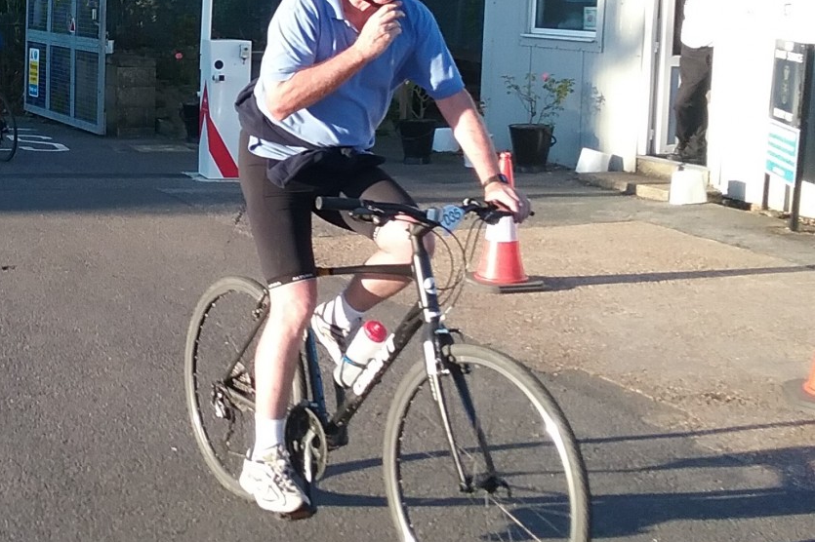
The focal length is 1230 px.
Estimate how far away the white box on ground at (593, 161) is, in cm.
1192.2
